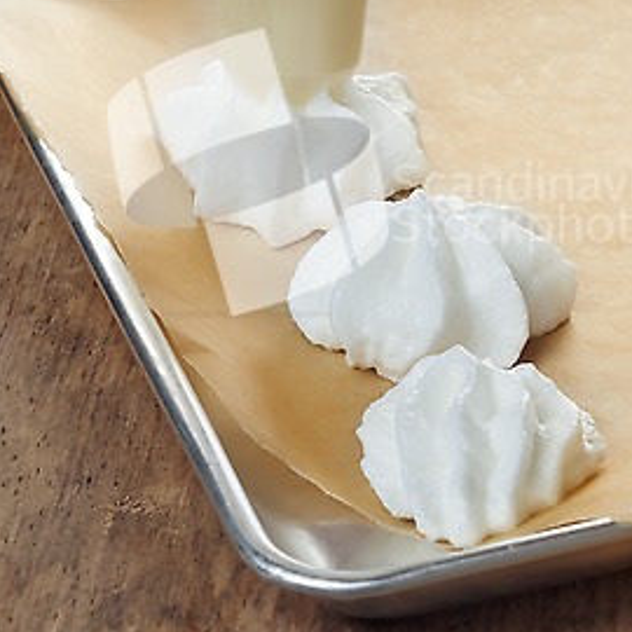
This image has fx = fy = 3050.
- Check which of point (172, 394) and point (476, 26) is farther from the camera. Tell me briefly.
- Looks like point (476, 26).
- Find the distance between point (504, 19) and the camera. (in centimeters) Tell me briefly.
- Close to 83.0cm.
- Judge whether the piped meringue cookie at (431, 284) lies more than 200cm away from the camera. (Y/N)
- N
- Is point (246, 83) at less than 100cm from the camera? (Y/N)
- Y
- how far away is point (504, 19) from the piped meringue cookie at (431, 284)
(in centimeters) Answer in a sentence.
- They're about 15.0cm apart.
